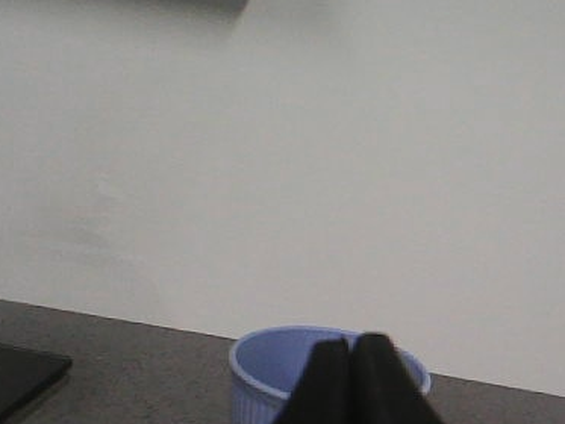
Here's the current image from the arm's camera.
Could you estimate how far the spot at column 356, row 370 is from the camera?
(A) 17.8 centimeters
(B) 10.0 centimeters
B

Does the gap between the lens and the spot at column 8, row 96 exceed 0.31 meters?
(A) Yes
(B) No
A

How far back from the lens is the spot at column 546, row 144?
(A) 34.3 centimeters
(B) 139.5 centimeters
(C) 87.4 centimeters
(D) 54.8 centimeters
D

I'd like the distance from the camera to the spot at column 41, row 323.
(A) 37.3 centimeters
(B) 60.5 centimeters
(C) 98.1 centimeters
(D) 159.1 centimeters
B

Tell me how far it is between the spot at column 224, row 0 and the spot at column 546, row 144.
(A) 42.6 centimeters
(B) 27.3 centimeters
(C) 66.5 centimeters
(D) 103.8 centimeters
B

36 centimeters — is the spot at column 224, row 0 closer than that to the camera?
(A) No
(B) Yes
A

